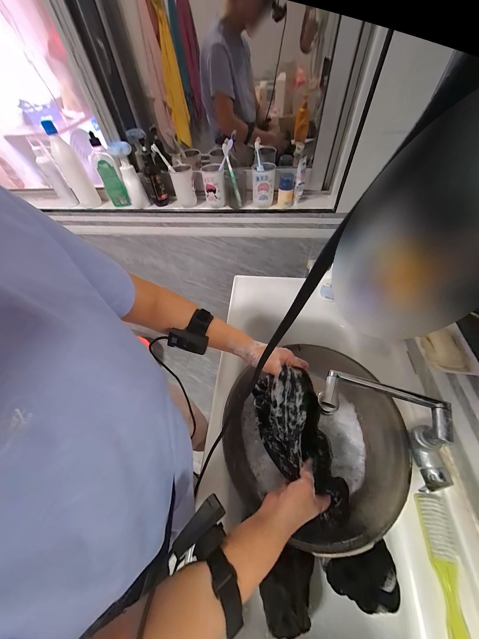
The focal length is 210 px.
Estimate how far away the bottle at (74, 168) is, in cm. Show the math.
Endpoints: (42, 118), (95, 207)
Actual size ≈ 36.4 cm
Size in the image = √((95 − 42)² + (207 − 118)²) = 104 px
Depth = focal length × actual size / size in the image = 210 × 36.4 / 104 = 73.5 cm
